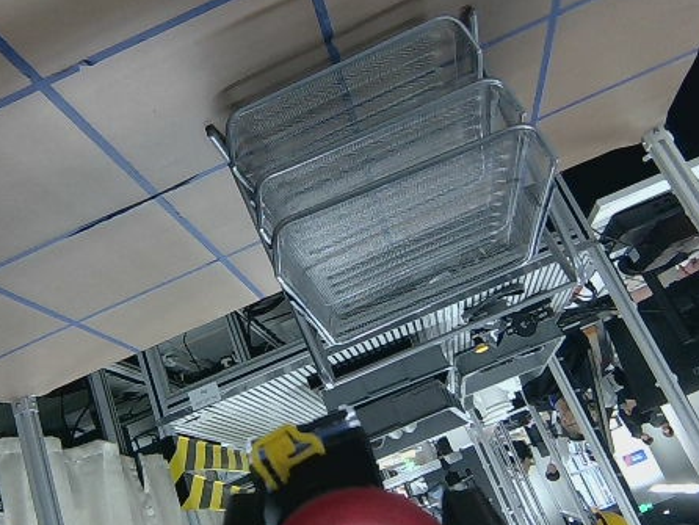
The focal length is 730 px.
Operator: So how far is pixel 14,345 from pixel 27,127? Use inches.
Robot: Close to 20.5 in.
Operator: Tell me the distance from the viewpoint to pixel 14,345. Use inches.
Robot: It's roughly 40.8 in from the lens.
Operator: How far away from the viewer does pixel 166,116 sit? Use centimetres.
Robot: Roughly 69.1 cm from the viewpoint.
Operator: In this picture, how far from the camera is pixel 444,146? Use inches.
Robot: It's roughly 28.2 in from the lens.
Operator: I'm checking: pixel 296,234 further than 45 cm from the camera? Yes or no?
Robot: Yes.
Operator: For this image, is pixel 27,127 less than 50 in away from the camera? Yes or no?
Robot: Yes.
